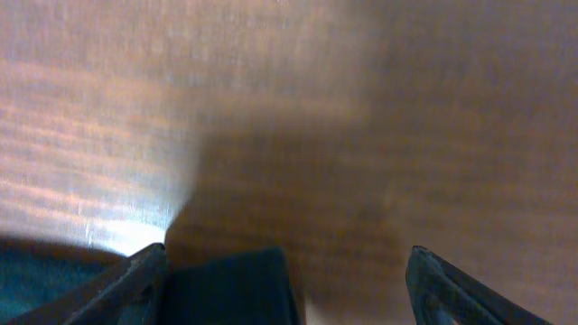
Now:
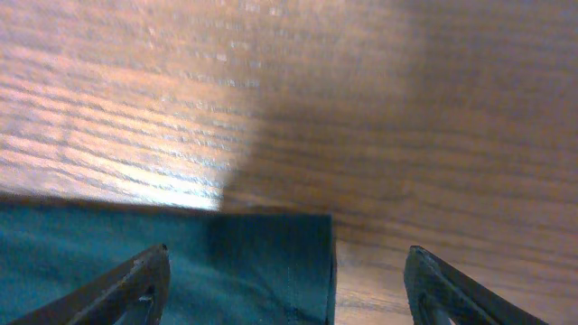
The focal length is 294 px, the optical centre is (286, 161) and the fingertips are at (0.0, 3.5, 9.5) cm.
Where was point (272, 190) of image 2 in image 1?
[226, 212]
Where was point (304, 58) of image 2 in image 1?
[262, 48]
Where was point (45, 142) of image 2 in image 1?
out of view
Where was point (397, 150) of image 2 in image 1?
[375, 157]
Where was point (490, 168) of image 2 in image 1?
[483, 175]
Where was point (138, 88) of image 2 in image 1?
[52, 88]
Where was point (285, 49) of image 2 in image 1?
[238, 36]
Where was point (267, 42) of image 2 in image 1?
[216, 30]
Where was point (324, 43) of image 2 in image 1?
[285, 30]
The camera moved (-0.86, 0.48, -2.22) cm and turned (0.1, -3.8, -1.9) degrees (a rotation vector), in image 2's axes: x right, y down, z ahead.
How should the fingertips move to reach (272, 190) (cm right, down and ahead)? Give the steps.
Same point in image 1: (226, 212)
Lens distortion: small
With the camera's turn undone = (226, 212) rotated by (-0.1, 3.8, 1.9) degrees = (244, 210)
Shift in x = 244 - 272 = -28 px
Pixels from centre = 244 - 286 = -42 px
Depth = (focal length * move right - pixels from centre * move ahead) / shift = (294 * (-0.86) - (-42) * (-2.22)) / (-28) = (-252.84 - 93.24) / (-28) = -346.08 / (-28) = 12.4 cm
Right of the camera = (x - centre x) * depth / focal length = (272 - 286) * 12.4 / 294 = -0.6 cm
Down from the camera = (y - centre y) * depth / focal length = (190 - 161) * 12.4 / 294 = 1.2 cm
Offset = (right, down, depth) - fingertips = (-0.6, 1.2, 12.4) - (0.0, 3.5, 9.5) = (-0.6, -2.3, 2.9) cm
Between the fingers? no
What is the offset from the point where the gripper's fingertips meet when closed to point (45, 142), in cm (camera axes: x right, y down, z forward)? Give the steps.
Same point in image 1: out of view, so can't triangulate
Estimated depth ~ 12.6 cm
Right of the camera ~ -10.5 cm
Down from the camera ~ -0.8 cm
Offset = (right, down, depth) - fingertips = (-10.5, -0.8, 12.6) - (0.0, 3.5, 9.5) = (-10.5, -4.3, 3.1) cm
Between the fingers? no
